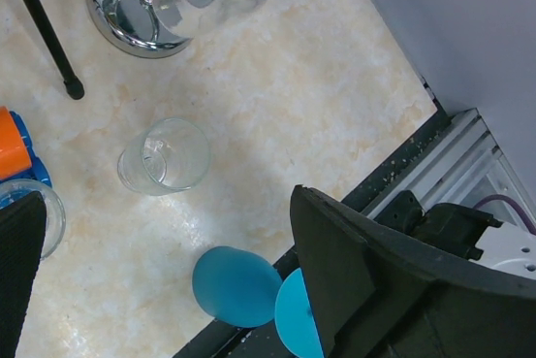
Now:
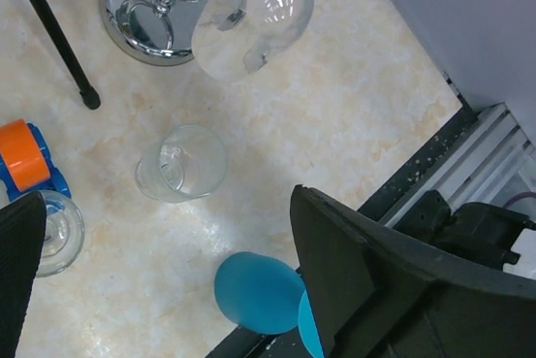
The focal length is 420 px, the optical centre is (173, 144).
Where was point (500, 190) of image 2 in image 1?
[469, 192]
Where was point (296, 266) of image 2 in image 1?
[273, 261]
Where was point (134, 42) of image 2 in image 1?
[120, 33]
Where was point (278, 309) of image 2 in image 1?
[254, 302]
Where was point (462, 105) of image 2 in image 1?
[437, 109]
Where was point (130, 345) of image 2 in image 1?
[107, 336]
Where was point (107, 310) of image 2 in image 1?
[84, 301]
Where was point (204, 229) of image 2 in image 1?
[185, 222]
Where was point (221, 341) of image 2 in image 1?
[197, 334]
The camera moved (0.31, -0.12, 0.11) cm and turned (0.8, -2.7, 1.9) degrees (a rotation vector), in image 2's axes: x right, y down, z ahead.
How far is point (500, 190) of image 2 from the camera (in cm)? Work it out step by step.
Same point in image 1: (469, 192)
Lens distortion: small
Without the rotation = (469, 192) rotated by (-0.8, 2.7, -1.9) degrees = (502, 189)
Shift in x = 502 − 500 = 2 px, too small to triangulate
Depth ≈ 62.7 cm
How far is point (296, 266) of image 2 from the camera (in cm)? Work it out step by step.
Same point in image 1: (273, 261)
Lens distortion: small
Without the rotation = (273, 261) rotated by (-0.8, 2.7, -1.9) degrees = (299, 265)
Shift in x = 299 − 296 = 3 px, too small to triangulate
Depth ≈ 50.9 cm
